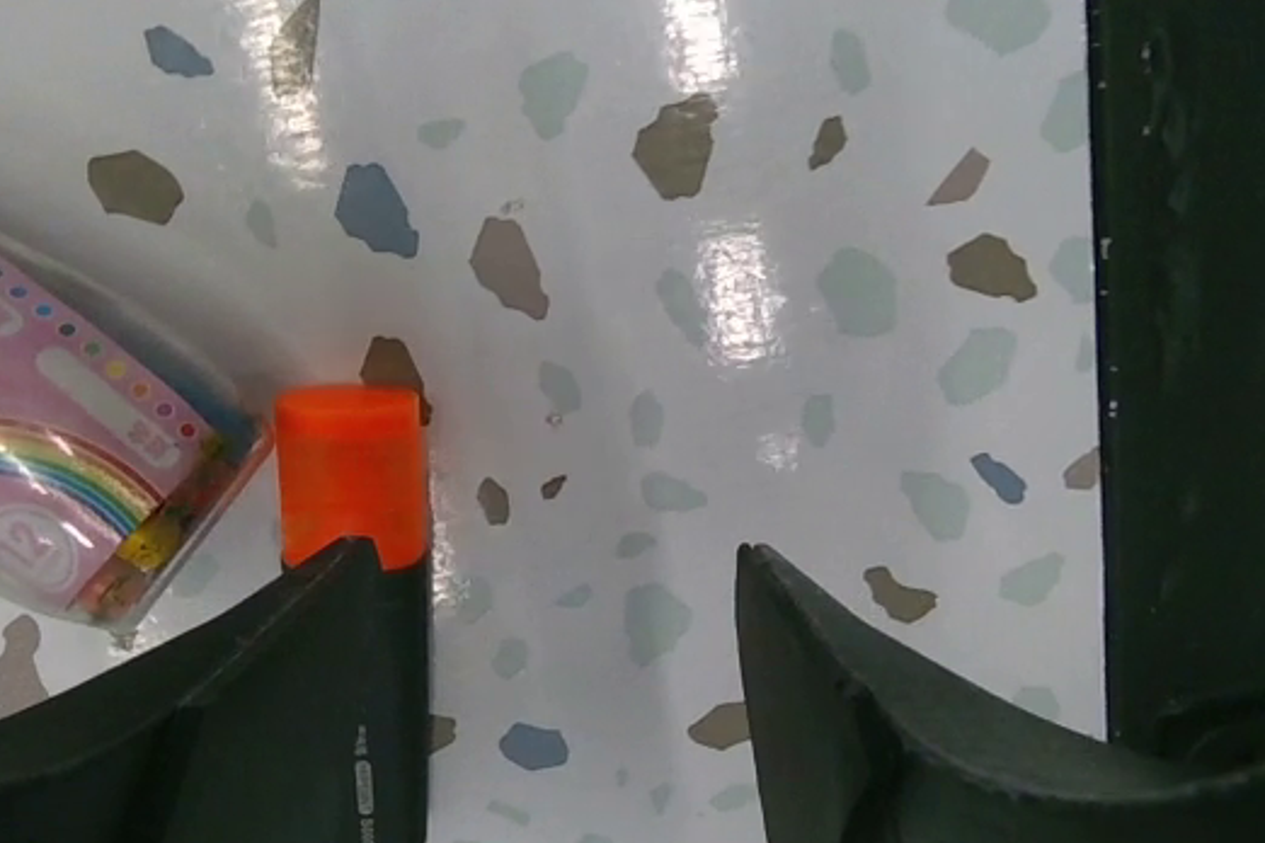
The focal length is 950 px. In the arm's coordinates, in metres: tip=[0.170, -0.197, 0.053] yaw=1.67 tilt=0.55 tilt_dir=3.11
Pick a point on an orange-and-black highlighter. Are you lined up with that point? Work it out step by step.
Orange-and-black highlighter: pixel (352, 442)
Going straight down, the gripper lands at: (546, 458)
Error right in the picture ≈ -0.034 m
Error up in the picture ≈ 0.011 m
Picture right, in the arm's axes = (cos(yaw), sin(yaw)) = (cos(1.67), sin(1.67)) = (-0.099, 0.995)
Picture up, in the arm's axes = (-sin(yaw), cos(yaw)) = (-0.995, -0.099)
Move = error right · picture right + error up · picture up = -0.034 · (-0.099, 0.995) + 0.011 · (-0.995, -0.099) = (-0.008, -0.035) m
Target = tip + move = (0.170, -0.197) + (-0.008, -0.035) = (0.162, -0.232) m
Distance to move = √((-0.008)² + (-0.035)²) = 0.036 m
Lined up (within 0.02 m)? 0.036 ≥ 0.02, so no
